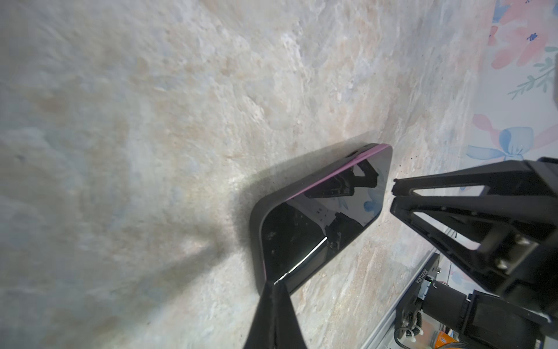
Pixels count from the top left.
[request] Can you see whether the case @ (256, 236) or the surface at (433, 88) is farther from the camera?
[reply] The surface at (433, 88)
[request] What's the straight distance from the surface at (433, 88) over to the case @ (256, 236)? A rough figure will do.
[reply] Approx. 31 centimetres
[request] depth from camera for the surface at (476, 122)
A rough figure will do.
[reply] Approx. 49 centimetres
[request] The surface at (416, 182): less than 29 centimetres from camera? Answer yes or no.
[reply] Yes
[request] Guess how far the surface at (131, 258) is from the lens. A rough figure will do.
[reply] Approx. 8 centimetres
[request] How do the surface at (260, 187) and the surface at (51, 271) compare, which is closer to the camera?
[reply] The surface at (51, 271)
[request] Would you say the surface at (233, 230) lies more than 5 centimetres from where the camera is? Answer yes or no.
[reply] Yes
